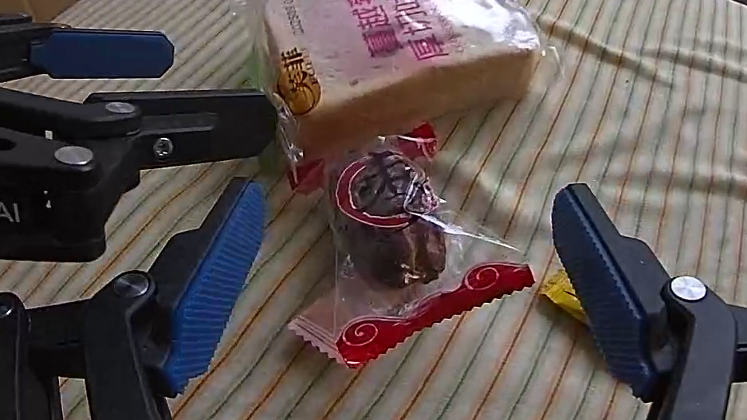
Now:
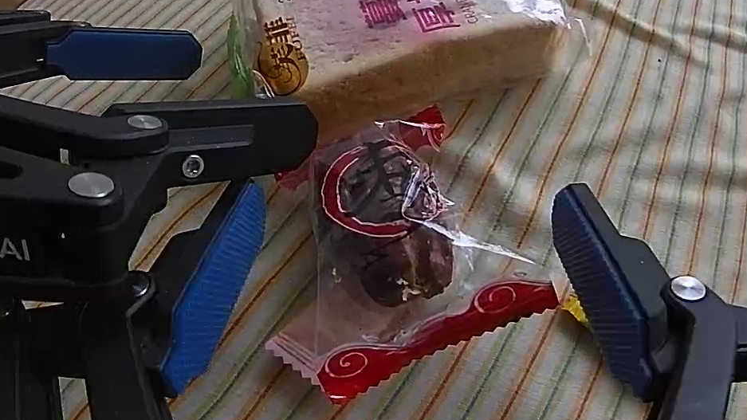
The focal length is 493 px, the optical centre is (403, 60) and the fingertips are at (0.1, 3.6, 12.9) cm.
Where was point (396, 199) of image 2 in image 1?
[399, 197]
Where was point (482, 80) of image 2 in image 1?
[469, 100]
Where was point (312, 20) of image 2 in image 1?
[322, 49]
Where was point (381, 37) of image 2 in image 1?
[382, 65]
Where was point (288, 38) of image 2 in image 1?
[303, 66]
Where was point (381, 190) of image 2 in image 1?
[386, 190]
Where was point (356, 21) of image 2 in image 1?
[360, 50]
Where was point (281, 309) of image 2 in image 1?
[301, 295]
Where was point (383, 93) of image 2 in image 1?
[384, 112]
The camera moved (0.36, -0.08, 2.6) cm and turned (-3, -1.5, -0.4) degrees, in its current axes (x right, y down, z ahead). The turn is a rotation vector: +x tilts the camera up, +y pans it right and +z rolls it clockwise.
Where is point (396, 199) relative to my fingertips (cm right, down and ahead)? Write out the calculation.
In image 1: (399, 197)
Lens distortion: small
Corrected for the turn = (399, 197) rotated by (3, 1.5, 0.4) degrees = (411, 170)
Shift in y = 170 - 199 = -29 px
Pixels from centre = 170 - 60 = 110 px
Depth = (focal length * move down - pixels from centre * move ahead) / shift = (493 * (-0.08) - 110 * 2.6) / (-29) = (-39.44 - 286) / (-29) = -325.44 / (-29) = 11.2 cm
Right of the camera = (x - centre x) * depth / focal length = (396 - 403) * 11.2 / 493 = -0.2 cm
Down from the camera = (y - centre y) * depth / focal length = (199 - 60) * 11.2 / 493 = 3.2 cm
From the fingertips = (right, down, depth) - fingertips = (-0.2, 3.2, 11.2) - (0.1, 3.6, 12.9) = (-0.3, -0.4, -1.7) cm
Would the fingertips close on that exact spot? yes
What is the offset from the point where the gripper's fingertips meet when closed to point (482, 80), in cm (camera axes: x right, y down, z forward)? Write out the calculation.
In image 1: (469, 100)
Lens distortion: small
Corrected for the turn = (469, 100) rotated by (3, 1.5, 0.4) degrees = (482, 75)
Shift in y = 75 - 80 = -5 px, too small to triangulate
Depth ~ 16.6 cm
Right of the camera = (x - centre x) * depth / focal length = (482 - 403) * 16.6 / 493 = 2.7 cm
Down from the camera = (y - centre y) * depth / focal length = (80 - 60) * 16.6 / 493 = 0.7 cm
From the fingertips = (right, down, depth) - fingertips = (2.7, 0.7, 16.6) - (0.1, 3.6, 12.9) = (2.6, -2.9, 3.7) cm
Would the fingertips close on that exact spot? no
